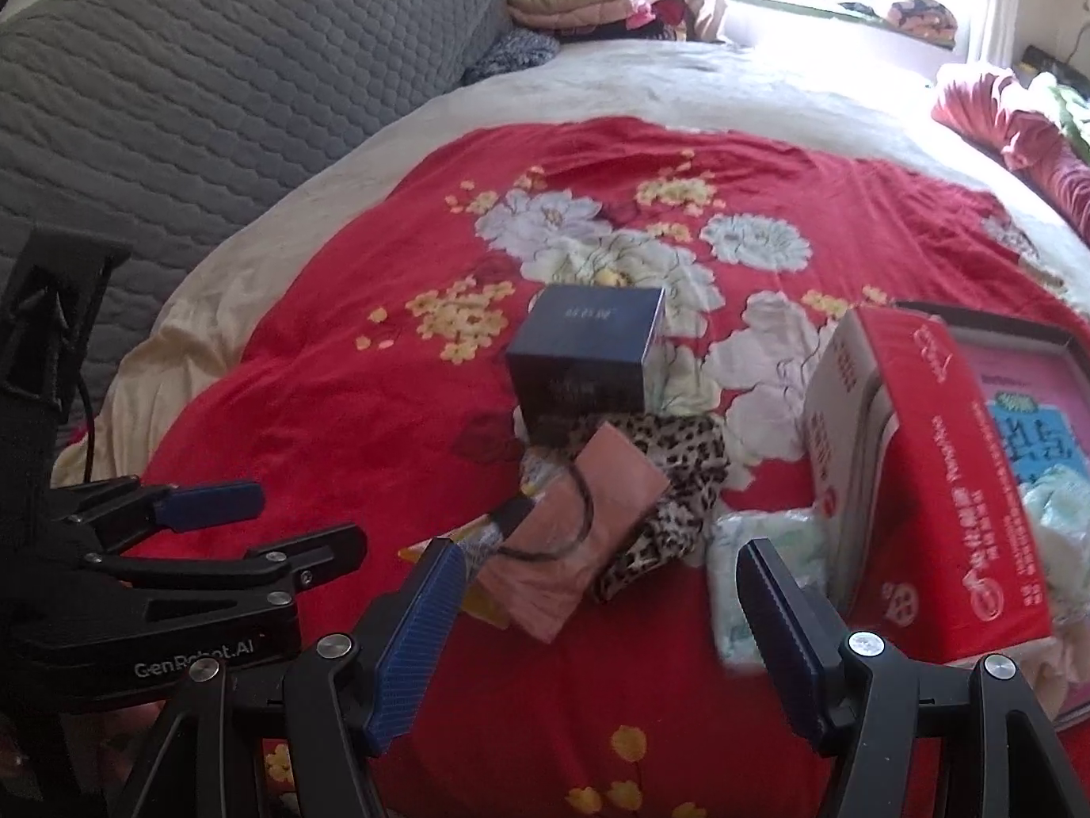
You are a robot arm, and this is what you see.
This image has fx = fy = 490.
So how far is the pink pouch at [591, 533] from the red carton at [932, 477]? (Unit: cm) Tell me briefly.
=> Looks like 14.2 cm.
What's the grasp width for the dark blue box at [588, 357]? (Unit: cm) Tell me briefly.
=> That'd be about 7.3 cm.
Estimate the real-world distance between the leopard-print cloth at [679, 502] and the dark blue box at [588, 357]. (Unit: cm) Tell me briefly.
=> Roughly 8.3 cm in a straight line.
